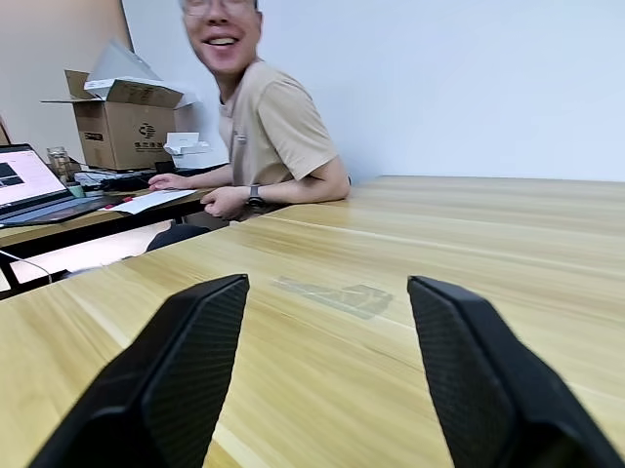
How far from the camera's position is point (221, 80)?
29.71 inches

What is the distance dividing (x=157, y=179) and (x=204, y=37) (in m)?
0.412

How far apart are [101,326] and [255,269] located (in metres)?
0.167

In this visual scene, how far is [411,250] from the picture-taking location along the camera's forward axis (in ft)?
1.319

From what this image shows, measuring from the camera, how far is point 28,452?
17.0 centimetres

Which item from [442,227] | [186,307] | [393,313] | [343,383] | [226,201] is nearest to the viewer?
[186,307]

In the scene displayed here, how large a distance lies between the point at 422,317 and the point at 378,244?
348mm

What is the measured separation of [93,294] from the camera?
1.112 ft

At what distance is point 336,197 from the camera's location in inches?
28.18

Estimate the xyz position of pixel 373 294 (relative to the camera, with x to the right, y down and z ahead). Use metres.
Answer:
(0.059, 0.043, 0.308)

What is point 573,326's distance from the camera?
24.3cm

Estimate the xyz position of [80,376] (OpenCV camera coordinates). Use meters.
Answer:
(-0.179, 0.093, 0.223)

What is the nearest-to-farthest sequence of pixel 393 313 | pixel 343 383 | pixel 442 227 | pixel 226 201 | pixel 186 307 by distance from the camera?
pixel 186 307 → pixel 343 383 → pixel 393 313 → pixel 442 227 → pixel 226 201

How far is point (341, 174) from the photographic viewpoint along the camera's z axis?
27.93 inches

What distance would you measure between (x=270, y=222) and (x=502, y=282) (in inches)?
16.17

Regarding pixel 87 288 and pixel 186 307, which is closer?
pixel 186 307

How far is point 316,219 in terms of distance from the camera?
0.581 m

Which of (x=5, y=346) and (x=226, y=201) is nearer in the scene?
(x=5, y=346)

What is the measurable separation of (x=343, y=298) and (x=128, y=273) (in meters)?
0.289

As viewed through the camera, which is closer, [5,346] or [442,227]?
[5,346]

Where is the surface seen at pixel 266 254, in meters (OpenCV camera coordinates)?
(-0.073, 0.002, 0.422)

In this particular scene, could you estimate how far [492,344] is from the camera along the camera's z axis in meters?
0.059

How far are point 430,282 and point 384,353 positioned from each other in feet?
0.528
